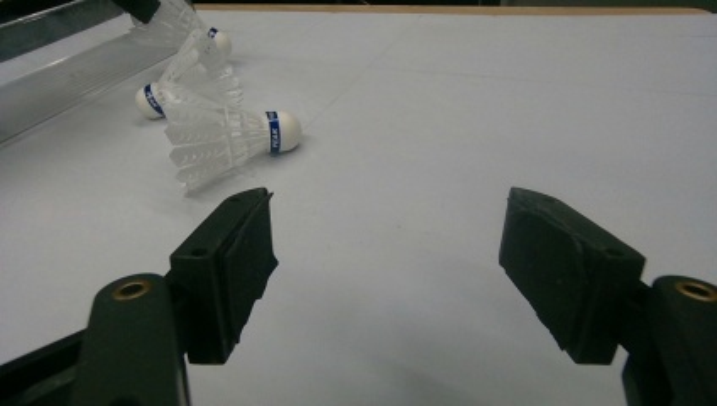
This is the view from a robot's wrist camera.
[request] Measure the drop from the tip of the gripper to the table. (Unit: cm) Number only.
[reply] 5.3
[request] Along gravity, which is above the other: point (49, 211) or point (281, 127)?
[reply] point (281, 127)
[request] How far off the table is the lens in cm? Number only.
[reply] 13.4
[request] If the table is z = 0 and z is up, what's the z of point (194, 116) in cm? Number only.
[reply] 4.5
